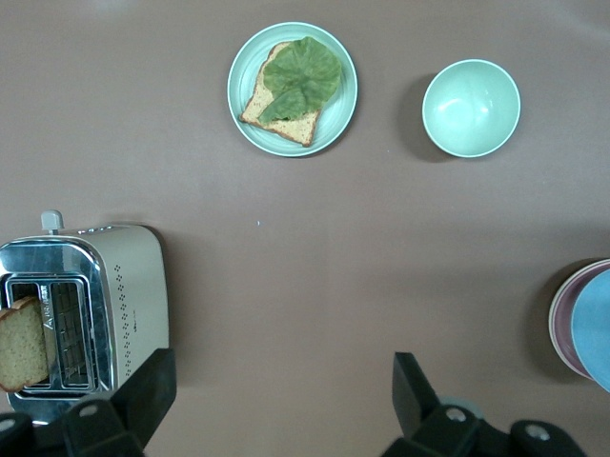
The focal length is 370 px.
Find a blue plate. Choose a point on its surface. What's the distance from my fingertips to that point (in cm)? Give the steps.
Where the fingertips would meet: pixel (284, 372), depth ≈ 16.4 cm
Blue plate: pixel (337, 111), depth ≈ 57.3 cm
Forward = object depth - fingertip depth = 57.3 - 16.4 = 40.9 cm
Right of the fingertips ≈ 5.7 cm
Down from the fingertips ≈ -25.0 cm
Total distance = √(forward² + right² + down²) = √(40.9² + 5.7² + (-25.0)²) = 48.3 cm
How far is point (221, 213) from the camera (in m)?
0.611
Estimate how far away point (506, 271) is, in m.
0.590
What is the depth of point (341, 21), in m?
0.565
